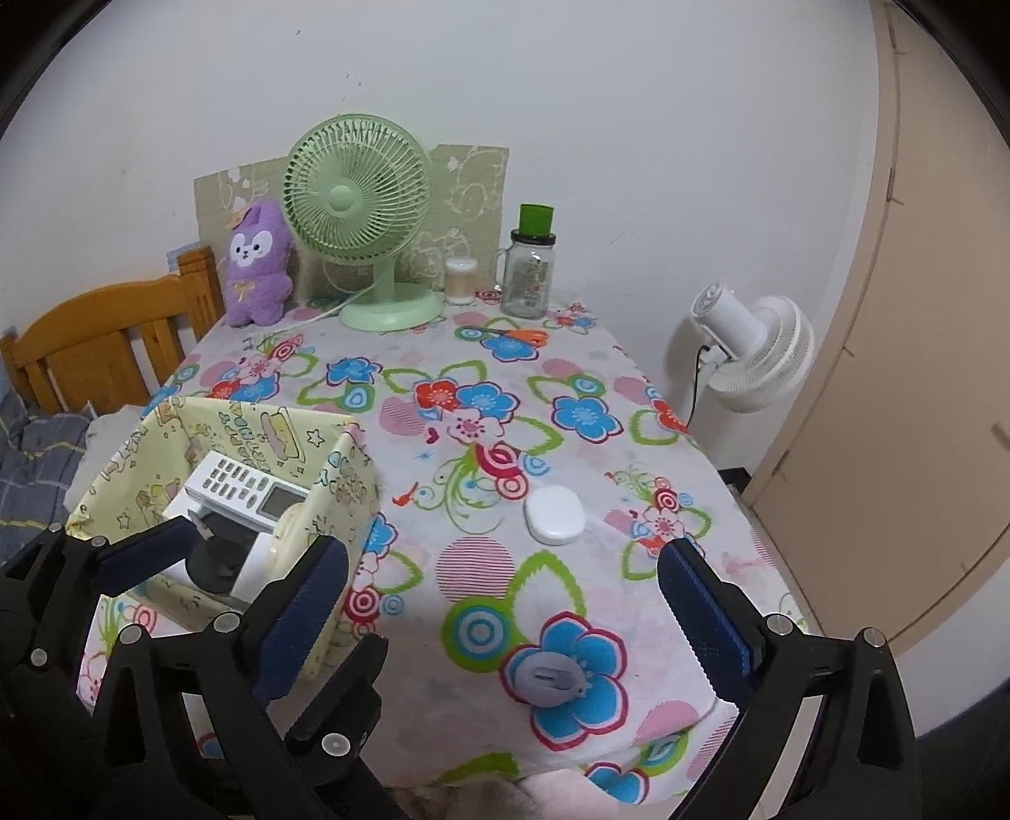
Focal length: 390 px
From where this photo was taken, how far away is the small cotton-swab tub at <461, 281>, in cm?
approx. 62.6 cm
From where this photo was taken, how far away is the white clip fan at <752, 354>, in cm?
approx. 66.7 cm
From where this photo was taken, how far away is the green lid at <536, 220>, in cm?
approx. 52.3 cm
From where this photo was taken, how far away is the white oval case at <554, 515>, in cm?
approx. 29.7 cm
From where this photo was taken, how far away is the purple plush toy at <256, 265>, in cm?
approx. 50.2 cm
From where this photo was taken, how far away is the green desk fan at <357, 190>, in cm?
approx. 37.9 cm
